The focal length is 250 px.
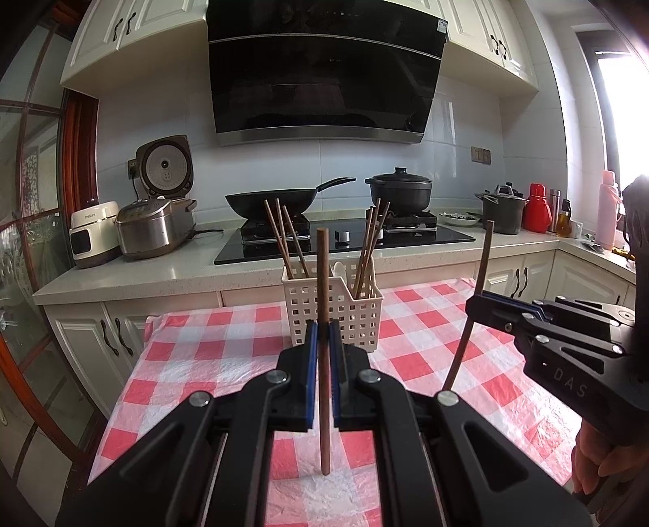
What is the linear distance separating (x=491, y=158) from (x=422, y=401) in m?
1.69

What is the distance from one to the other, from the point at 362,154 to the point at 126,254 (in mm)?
1061

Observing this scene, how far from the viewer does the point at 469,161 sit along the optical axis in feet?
3.89

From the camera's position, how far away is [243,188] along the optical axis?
102.9 cm

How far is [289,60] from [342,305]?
2.820 feet

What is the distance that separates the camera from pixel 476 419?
1.99 inches

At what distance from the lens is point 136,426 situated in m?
0.23

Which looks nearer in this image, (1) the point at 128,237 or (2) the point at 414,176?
(1) the point at 128,237

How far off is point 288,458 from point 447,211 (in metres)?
1.33

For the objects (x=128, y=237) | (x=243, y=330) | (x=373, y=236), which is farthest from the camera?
(x=128, y=237)

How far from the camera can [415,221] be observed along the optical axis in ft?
2.71

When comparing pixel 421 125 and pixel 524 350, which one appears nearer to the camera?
pixel 524 350

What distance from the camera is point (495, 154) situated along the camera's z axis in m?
1.20

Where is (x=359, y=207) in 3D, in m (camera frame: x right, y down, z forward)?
(0.172, -0.281, 1.164)

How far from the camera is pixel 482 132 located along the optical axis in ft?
3.73

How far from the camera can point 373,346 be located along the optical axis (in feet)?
1.32

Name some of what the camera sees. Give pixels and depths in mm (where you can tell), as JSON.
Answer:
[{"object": "brown chopstick", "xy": [323, 283], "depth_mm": 128}, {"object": "black pot", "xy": [400, 192], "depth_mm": 780}, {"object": "red-and-white checked cloth", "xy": [211, 349], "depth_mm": 422}, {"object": "white lattice basket", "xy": [361, 316], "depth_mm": 382}, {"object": "red flask", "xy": [536, 206]}, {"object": "wok", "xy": [268, 200]}]

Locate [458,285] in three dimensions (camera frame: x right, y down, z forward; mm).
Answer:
(380, 52, 629)
